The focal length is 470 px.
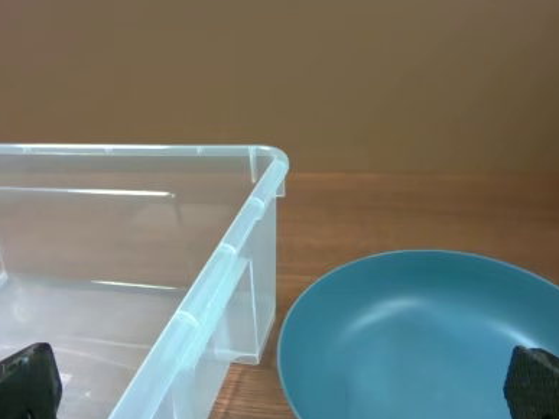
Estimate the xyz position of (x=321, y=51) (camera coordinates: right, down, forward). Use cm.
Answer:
(5.1, -19.1, 56.0)

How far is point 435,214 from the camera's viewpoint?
512 millimetres

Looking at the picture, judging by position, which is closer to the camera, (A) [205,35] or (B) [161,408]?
(B) [161,408]

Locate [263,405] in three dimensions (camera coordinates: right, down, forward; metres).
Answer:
(-0.010, 0.127, 0.309)

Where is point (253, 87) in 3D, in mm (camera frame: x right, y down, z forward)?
(-33, -156, 597)

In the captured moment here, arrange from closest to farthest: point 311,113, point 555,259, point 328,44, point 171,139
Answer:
point 555,259 → point 328,44 → point 311,113 → point 171,139

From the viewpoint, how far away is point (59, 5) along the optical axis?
58.7 cm

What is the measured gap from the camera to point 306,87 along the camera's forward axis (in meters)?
0.58

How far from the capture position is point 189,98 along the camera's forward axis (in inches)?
24.40

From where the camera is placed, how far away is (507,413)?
0.29 metres

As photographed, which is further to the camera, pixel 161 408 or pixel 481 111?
pixel 481 111

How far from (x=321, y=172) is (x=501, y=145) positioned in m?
0.23

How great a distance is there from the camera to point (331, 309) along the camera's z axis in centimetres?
34.5

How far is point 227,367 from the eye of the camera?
332mm

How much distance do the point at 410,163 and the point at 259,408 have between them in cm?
40.2

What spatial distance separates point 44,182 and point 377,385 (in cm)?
31.6

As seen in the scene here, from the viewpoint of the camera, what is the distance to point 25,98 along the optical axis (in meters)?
0.66

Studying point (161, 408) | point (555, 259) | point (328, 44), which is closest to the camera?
point (161, 408)

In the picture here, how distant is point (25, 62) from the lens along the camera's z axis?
0.63 m

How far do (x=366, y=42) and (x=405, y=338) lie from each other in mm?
355

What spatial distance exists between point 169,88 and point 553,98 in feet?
1.57

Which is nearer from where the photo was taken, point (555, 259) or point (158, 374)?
point (158, 374)

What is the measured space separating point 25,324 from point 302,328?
0.24m
